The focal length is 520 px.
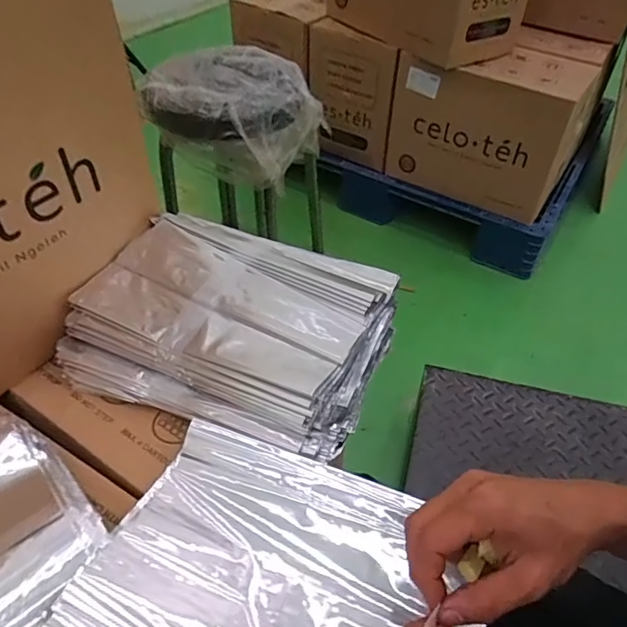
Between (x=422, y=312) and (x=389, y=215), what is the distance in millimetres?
377

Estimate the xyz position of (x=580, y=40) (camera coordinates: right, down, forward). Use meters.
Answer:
(0.738, -0.752, 1.416)

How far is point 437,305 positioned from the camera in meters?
1.386

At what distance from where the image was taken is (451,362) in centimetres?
133.3

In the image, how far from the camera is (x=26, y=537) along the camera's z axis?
41.4cm

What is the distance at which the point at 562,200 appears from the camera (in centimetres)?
156.6

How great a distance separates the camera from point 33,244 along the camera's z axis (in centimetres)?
52.5

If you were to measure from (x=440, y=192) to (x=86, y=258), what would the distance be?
1140mm

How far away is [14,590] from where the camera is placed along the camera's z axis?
39.1cm

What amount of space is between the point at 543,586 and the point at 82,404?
46.5 cm

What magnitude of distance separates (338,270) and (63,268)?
0.938 ft

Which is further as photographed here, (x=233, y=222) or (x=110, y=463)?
(x=233, y=222)

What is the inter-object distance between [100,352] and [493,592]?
1.462 feet

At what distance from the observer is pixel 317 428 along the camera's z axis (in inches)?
19.23

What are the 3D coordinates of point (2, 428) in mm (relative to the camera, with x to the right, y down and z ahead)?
(-271, 102, 479)

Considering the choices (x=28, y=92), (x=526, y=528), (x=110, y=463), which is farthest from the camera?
(x=110, y=463)

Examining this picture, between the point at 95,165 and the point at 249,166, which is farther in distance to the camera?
the point at 249,166

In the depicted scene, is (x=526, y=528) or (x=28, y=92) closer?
(x=526, y=528)

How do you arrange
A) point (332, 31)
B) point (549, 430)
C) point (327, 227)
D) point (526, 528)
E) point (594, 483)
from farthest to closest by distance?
1. point (327, 227)
2. point (332, 31)
3. point (549, 430)
4. point (594, 483)
5. point (526, 528)

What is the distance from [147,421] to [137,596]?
18.3 centimetres

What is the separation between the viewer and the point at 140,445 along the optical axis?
0.526m

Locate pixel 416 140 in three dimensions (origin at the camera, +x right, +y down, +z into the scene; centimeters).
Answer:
(28.5, -47.2, 142.7)

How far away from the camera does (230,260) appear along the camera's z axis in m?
0.596
